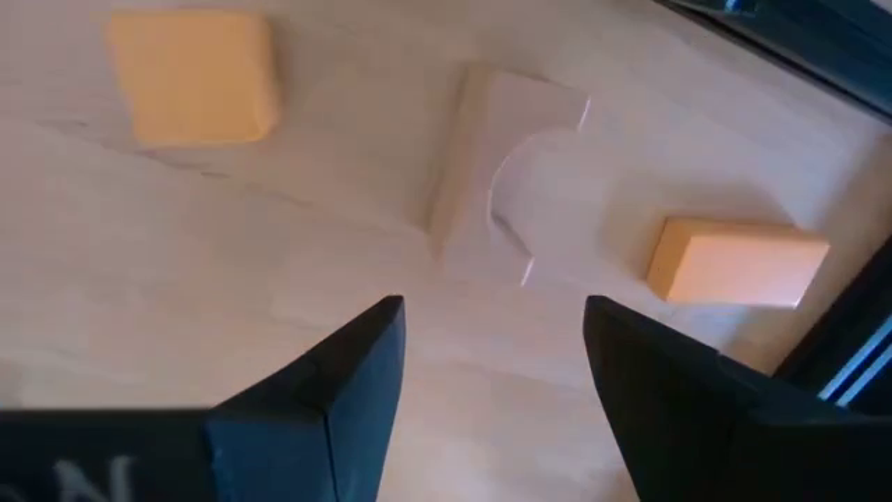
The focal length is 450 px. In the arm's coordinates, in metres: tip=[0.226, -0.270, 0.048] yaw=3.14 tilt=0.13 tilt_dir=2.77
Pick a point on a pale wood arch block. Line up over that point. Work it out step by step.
Pale wood arch block: pixel (480, 170)
Going straight down, the gripper lands at: (458, 244)
Gap right in the picture ≈ 0.007 m
Gap up in the picture ≈ 0.025 m
Picture right, in the arm's axes = (cos(yaw), sin(yaw)) = (cos(3.14), sin(3.14)) = (-1.000, 0.002)
Picture up, in the arm's axes = (-sin(yaw), cos(yaw)) = (-0.002, -1.000)
Move = gap right · picture right + gap up · picture up = 0.007 · (-1.000, 0.002) + 0.025 · (-0.002, -1.000) = (-0.007, -0.025) m
Target = tip + move = (0.226, -0.270) + (-0.007, -0.025) = (0.219, -0.295) m
Length of the move = √((-0.007)² + (-0.025)²) = 0.026 m
Lined up before moving (within 0.02 m)? 0.026 ≥ 0.02, so no
